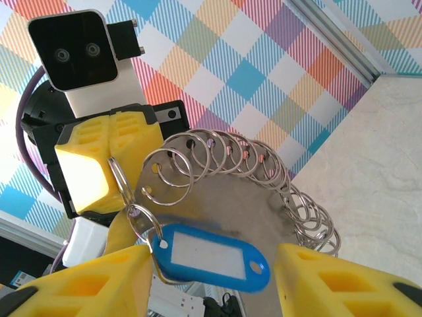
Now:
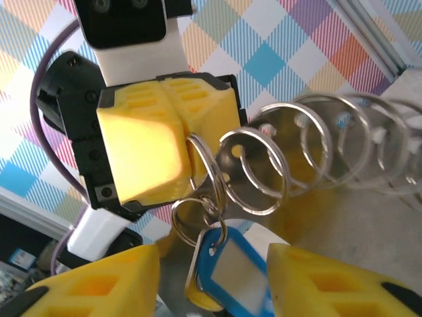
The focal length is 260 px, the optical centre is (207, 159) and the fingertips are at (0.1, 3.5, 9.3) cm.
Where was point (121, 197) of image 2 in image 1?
[77, 209]
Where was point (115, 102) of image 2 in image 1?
[70, 139]
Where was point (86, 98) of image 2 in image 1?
[56, 129]
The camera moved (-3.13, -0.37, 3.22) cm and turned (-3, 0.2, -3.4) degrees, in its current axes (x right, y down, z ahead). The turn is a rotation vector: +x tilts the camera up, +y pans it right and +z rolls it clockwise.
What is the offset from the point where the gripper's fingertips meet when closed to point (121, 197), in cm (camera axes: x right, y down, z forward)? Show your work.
Same point in image 1: (77, 209)
Lens distortion: small
Corrected for the turn = (77, 209) rotated by (3, -0.2, 3.4) degrees = (75, 187)
Parallax in x = 75 - 121 = -46 px
Pixels from centre = 75 - 207 = -132 px
Depth = (focal length * move right - pixels from centre * move ahead) / parallax = (260 * (-3.13) - (-132) * 3.22) / (-46) = (-813.8 - (-425.04)) / (-46) = -388.76 / (-46) = 8.5 cm
Right of the camera = (x - centre x) * depth / focal length = (121 - 207) * 8.5 / 260 = -2.8 cm
Down from the camera = (y - centre y) * depth / focal length = (197 - 159) * 8.5 / 260 = 1.2 cm
Offset = (right, down, depth) - fingertips = (-2.8, 1.2, 8.5) - (0.1, 3.5, 9.3) = (-2.9, -2.3, -0.8) cm
Would closing now pinch that exact spot? no
